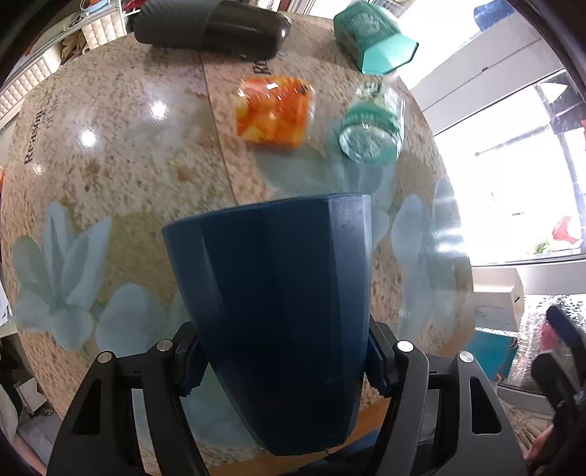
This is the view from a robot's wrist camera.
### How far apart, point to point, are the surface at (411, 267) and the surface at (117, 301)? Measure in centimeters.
38 cm.

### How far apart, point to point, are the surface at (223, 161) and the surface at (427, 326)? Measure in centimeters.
39 cm.

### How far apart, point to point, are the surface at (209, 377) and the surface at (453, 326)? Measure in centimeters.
43 cm.

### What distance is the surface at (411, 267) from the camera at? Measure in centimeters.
30 cm.

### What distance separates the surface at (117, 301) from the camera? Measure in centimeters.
18 cm.

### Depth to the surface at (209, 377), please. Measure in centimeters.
21 cm.

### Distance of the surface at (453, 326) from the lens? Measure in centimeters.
33 cm.

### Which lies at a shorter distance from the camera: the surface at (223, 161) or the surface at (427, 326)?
The surface at (223, 161).

